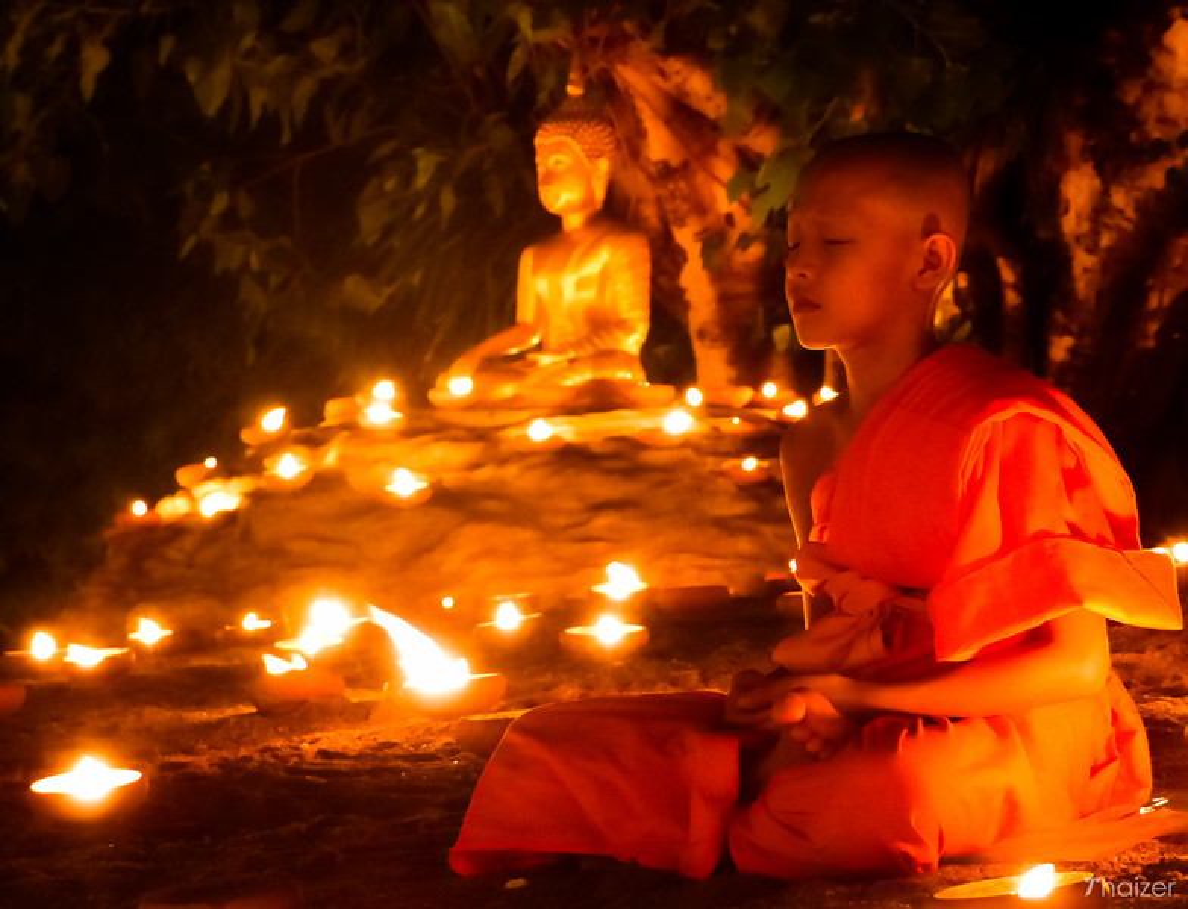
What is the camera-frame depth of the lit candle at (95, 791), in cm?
283.0
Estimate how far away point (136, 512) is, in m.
6.297
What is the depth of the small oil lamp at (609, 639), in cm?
426.6
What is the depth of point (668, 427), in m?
6.203
